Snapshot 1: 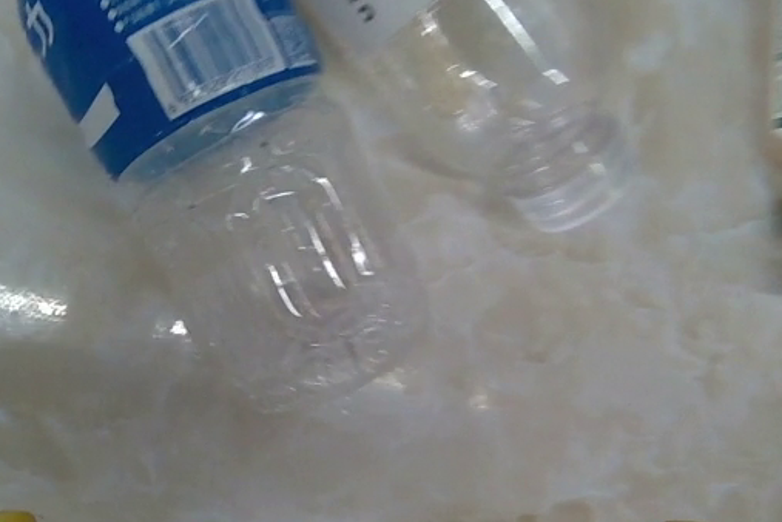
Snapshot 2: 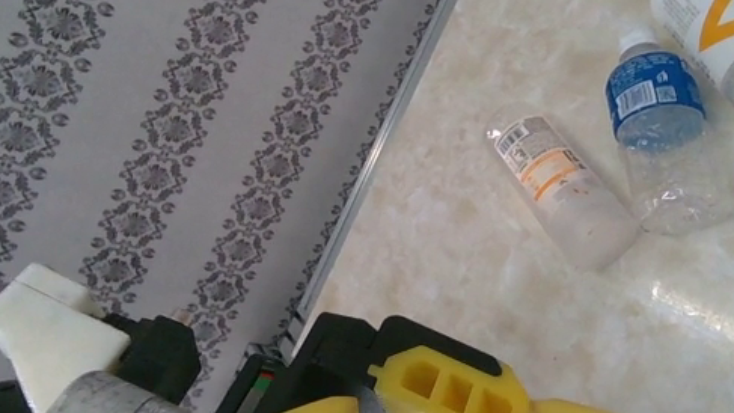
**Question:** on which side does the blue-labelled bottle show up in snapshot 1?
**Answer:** Left.

